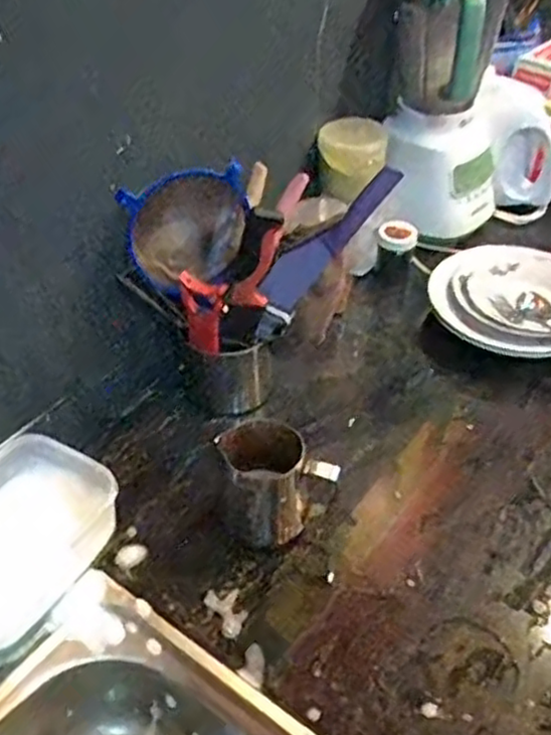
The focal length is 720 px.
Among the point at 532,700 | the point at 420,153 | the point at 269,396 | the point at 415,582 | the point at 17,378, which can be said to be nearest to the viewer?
the point at 532,700

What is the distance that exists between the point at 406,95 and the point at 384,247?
8.08 inches

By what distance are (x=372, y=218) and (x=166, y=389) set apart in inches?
15.80

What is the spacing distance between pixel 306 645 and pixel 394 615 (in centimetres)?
9.0

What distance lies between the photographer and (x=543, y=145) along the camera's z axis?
1.131 metres

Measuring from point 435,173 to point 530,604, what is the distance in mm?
632

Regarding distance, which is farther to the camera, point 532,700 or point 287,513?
point 287,513

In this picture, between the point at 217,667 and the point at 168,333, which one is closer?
the point at 217,667

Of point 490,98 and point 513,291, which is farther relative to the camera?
point 490,98

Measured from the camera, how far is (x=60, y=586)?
68.2 centimetres

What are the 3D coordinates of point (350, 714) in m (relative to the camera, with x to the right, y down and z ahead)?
(0.065, 0.302, 0.624)

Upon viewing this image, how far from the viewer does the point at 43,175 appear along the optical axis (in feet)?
2.548

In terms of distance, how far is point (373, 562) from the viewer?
727 millimetres

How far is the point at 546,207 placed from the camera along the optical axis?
3.883ft

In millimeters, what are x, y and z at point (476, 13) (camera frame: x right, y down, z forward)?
(234, -414, 872)

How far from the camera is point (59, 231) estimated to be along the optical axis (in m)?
0.799

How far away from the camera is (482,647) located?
660 millimetres

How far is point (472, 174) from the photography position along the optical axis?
1.133m

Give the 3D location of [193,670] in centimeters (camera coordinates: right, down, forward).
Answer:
(-7.3, 26.8, 63.0)

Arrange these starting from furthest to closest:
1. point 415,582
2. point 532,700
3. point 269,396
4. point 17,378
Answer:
point 269,396 → point 17,378 → point 415,582 → point 532,700

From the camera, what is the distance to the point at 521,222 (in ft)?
3.902

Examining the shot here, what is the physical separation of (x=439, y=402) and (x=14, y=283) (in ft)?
1.789

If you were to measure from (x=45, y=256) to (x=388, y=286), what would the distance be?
518 mm
